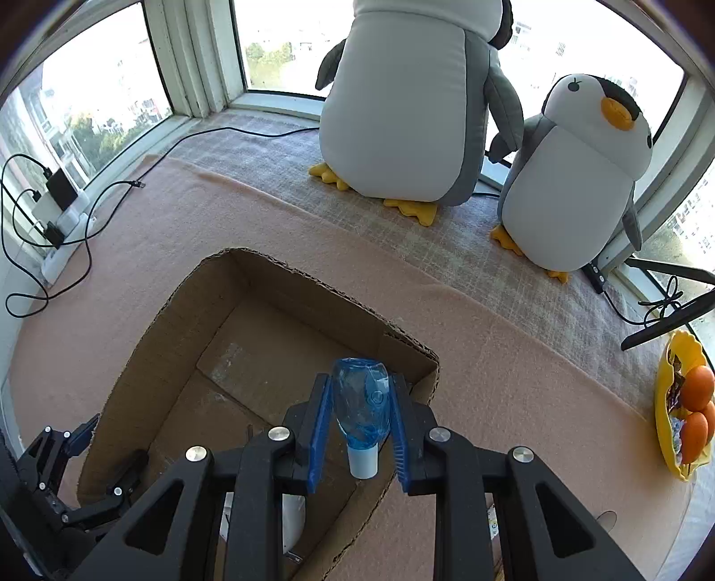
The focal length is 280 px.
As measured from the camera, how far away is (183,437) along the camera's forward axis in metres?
0.169

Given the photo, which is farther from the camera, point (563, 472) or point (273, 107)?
point (273, 107)

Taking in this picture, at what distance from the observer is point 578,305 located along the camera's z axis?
0.237 m

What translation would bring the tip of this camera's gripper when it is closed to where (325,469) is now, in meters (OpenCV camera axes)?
(-0.024, 0.072, 0.037)

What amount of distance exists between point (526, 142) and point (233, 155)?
360 mm

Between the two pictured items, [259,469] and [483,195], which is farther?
[483,195]

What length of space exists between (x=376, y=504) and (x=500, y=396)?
14.0 centimetres

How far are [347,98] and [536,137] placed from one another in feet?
0.561

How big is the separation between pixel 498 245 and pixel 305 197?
0.213 m

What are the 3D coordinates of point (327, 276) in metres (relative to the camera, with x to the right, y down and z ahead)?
(-0.027, -0.029, 0.235)

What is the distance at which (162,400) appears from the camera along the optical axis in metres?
0.169

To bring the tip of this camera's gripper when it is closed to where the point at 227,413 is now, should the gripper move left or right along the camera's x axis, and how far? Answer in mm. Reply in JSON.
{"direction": "left", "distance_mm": 99}

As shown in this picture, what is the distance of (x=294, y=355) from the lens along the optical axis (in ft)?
0.655

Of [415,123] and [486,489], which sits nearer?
[486,489]

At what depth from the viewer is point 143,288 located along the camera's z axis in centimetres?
22.5

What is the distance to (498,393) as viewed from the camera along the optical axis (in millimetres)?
197

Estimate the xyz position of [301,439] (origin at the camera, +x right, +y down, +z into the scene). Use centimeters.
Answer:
(-1.8, 3.9, 7.7)

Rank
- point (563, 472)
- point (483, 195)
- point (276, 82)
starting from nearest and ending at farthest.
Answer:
point (563, 472)
point (483, 195)
point (276, 82)

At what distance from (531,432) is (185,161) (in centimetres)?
54.3

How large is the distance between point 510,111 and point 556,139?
0.149 feet

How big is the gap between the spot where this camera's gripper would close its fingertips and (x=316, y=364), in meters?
0.075

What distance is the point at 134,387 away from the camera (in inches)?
5.56

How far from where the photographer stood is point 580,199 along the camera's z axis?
16.5 cm

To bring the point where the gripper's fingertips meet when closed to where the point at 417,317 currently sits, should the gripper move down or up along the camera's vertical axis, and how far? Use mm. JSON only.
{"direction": "up", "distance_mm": 31}

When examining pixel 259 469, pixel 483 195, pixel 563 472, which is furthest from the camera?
pixel 483 195

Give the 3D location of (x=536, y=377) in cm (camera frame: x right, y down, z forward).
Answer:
(15.6, 5.9, 20.2)

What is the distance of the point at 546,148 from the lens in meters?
0.162
